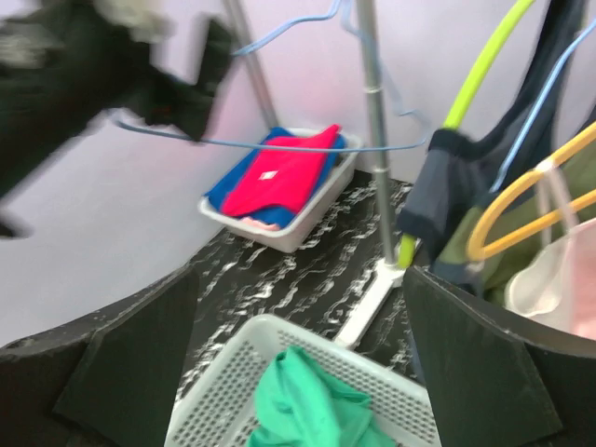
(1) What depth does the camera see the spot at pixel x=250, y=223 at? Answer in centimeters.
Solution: 74.5
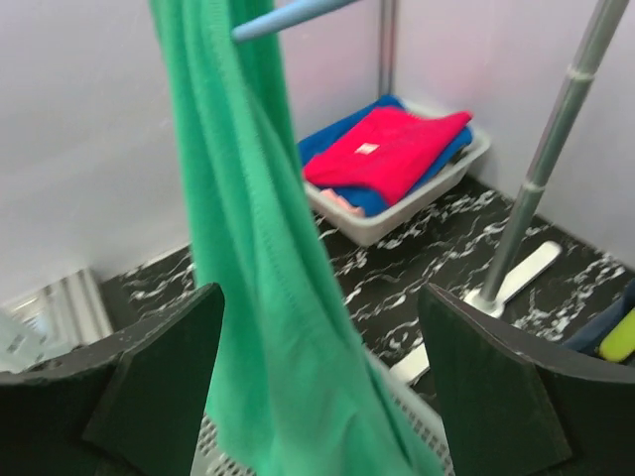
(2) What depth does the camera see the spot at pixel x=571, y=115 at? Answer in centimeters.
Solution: 34.2
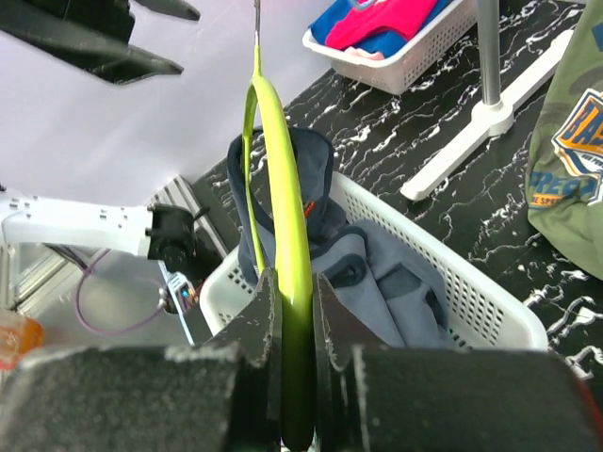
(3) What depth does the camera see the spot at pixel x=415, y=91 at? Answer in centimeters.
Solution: 68.3
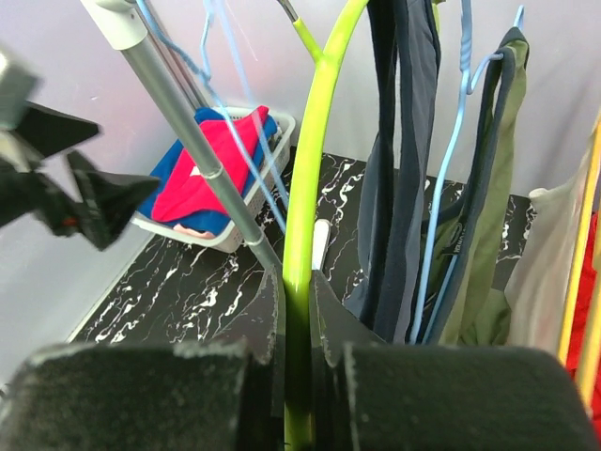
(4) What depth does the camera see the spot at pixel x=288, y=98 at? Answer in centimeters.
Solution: 76.3
